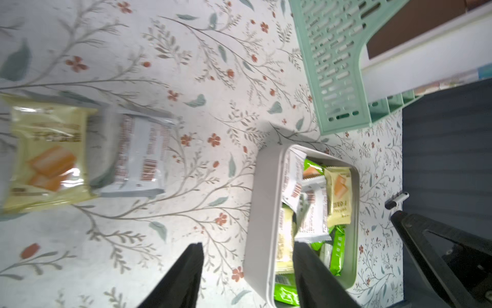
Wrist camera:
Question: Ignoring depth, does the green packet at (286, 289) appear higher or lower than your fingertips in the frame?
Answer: Lower.

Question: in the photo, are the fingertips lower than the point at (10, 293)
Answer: No.

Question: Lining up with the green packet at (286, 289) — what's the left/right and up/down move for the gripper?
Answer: 52mm to the right, 155mm down.

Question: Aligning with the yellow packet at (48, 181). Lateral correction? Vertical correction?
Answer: 151mm to the left, 11mm up.

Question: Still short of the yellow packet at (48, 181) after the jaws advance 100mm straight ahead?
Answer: No.

